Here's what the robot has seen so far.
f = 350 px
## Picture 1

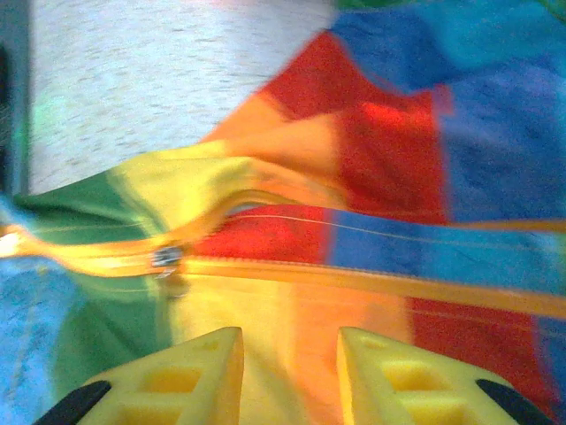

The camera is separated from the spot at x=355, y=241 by 0.164 m.
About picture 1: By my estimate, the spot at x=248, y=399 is 0.143 m from the camera.
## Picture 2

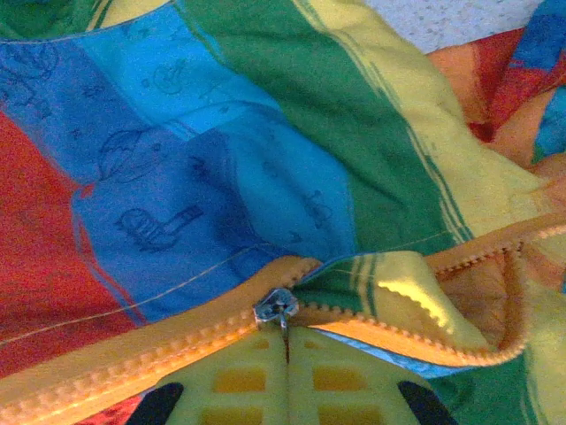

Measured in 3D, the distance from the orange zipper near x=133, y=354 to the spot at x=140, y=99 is 0.129 m.
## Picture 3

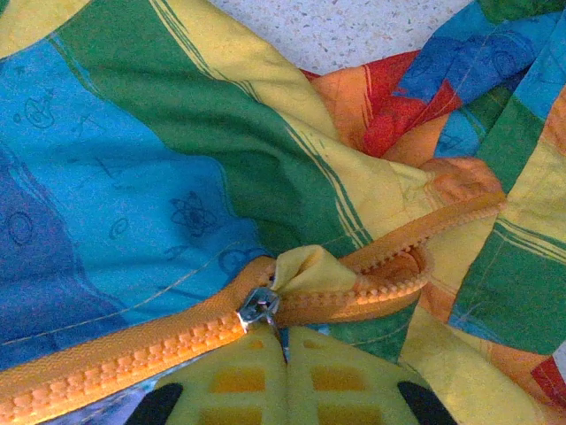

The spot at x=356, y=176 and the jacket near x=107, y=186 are 0.105 m apart.
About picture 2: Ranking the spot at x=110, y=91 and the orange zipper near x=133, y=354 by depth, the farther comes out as the spot at x=110, y=91.
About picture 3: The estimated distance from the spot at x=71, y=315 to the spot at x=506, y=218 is 0.199 m.
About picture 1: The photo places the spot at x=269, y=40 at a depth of 0.264 m.
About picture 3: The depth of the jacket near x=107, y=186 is 0.145 m.
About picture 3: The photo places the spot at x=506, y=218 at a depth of 0.169 m.
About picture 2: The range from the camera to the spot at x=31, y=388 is 0.083 m.
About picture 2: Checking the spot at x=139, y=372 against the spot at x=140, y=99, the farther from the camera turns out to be the spot at x=140, y=99.
